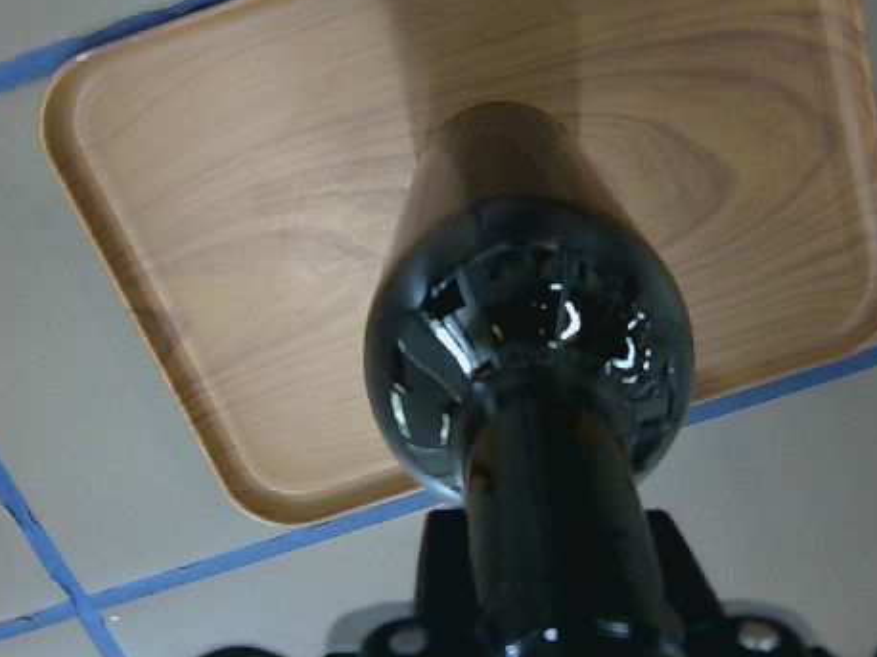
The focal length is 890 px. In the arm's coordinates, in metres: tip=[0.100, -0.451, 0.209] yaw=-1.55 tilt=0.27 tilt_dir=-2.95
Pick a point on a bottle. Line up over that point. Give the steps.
Bottle: at (525, 339)
Spot straight below the gripper: (485, 201)
Gap right in the picture ~ -0.002 m
Gap up in the picture ~ 0.032 m (as if seen from straight overhead; perspective puts the point's pixel below the landing spot)
Picture right, in the arm's axes = (cos(yaw), sin(yaw)) = (cos(-1.55), sin(-1.55)) = (0.021, -1.000)
Picture up, in the arm's axes = (-sin(yaw), cos(yaw)) = (1.000, 0.021)
Move = gap right * picture right + gap up * picture up = -0.002 * (0.021, -1.000) + 0.032 * (1.000, 0.021) = (0.032, 0.003) m
Goal = tip + move = (0.100, -0.451) + (0.032, 0.003) = (0.132, -0.448) m
Length of the move = sqrt(0.032**2 + 0.003**2) = 0.032 m
Lined up before the move (within 0.02 m)? 0.032 >= 0.02, so no
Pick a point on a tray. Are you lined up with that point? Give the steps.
Tray: at (246, 226)
Spot straight below the gripper: (485, 201)
Gap right in the picture ~ -0.097 m
Gap up in the picture ~ -0.008 m
Picture right, in the arm's axes = (cos(yaw), sin(yaw)) = (cos(-1.55), sin(-1.55)) = (0.021, -1.000)
Picture up, in the arm's axes = (-sin(yaw), cos(yaw)) = (1.000, 0.021)
Move = gap right * picture right + gap up * picture up = -0.097 * (0.021, -1.000) + (-0.008) * (1.000, 0.021) = (-0.010, 0.097) m
Goal = tip + move = (0.100, -0.451) + (-0.010, 0.097) = (0.090, -0.354) m
Length of the move = sqrt((-0.010)**2 + 0.097**2) = 0.098 m
Lined up (within 0.02 m)? 0.098 >= 0.02, so no
